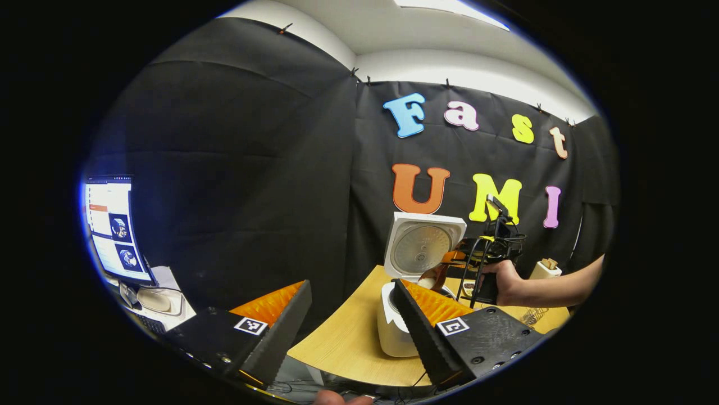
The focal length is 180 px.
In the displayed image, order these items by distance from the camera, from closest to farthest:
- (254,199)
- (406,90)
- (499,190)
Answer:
1. (254,199)
2. (499,190)
3. (406,90)

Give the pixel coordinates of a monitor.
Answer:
[112,230]

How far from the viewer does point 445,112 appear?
0.84 m

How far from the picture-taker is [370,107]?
97.2 centimetres

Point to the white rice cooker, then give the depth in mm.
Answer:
(393, 332), 253 mm

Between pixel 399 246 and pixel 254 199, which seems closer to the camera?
pixel 399 246

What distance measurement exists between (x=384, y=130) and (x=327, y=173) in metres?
0.45

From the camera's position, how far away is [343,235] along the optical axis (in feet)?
3.18

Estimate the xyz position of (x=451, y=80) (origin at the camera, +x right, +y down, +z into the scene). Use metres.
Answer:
(0.619, -0.925, 0.801)

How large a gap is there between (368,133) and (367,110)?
188mm

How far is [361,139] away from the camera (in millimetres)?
978

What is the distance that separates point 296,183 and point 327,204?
20.7 centimetres

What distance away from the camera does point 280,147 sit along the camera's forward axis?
0.64m

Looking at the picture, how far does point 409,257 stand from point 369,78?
1260 mm

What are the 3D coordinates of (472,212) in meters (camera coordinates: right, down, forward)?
(0.591, 0.055, 0.799)

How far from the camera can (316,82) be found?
0.69 m

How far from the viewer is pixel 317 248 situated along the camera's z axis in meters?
0.83

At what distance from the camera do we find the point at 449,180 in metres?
0.85

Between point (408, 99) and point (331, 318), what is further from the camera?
point (408, 99)
